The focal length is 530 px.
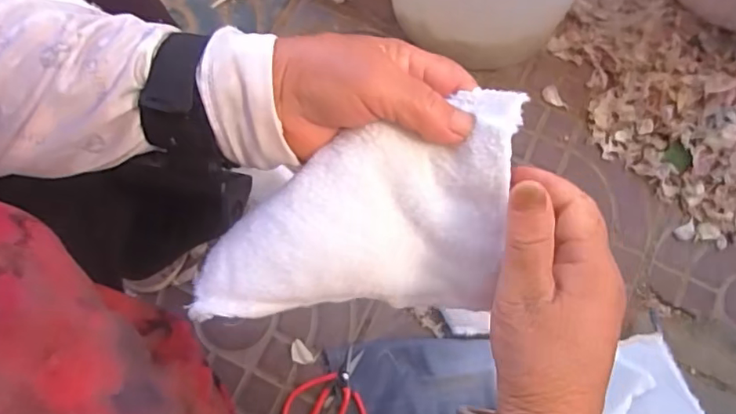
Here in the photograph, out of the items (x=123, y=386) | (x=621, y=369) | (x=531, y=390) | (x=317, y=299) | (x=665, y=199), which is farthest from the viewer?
(x=665, y=199)

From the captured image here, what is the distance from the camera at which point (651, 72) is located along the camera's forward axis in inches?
28.69

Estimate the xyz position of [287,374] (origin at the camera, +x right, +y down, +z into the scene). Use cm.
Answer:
(-9.8, 20.5, 64.8)

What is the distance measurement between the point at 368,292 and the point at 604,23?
68.5cm

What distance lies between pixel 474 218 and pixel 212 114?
135 mm

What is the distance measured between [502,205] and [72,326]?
19.8 centimetres

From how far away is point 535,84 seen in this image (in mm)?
777

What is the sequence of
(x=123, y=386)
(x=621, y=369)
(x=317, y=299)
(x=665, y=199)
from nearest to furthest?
1. (x=123, y=386)
2. (x=317, y=299)
3. (x=621, y=369)
4. (x=665, y=199)

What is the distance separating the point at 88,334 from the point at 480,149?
0.194 meters

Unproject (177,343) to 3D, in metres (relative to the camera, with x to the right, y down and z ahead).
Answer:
(-0.123, 0.089, 0.346)

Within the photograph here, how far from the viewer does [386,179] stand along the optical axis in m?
0.259

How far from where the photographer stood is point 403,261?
10.54 inches

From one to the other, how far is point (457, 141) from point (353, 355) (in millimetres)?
455

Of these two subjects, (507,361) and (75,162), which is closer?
(507,361)

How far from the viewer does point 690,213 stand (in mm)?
700

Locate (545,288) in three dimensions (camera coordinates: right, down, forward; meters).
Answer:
(0.076, 0.035, 0.222)

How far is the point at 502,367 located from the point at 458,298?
5.9cm

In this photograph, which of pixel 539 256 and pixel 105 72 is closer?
pixel 539 256

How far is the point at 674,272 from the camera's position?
0.678 m

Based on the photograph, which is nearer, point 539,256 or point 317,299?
point 539,256

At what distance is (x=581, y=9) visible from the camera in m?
0.775

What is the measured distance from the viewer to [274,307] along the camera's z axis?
273 millimetres

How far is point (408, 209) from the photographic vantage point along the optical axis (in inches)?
10.36
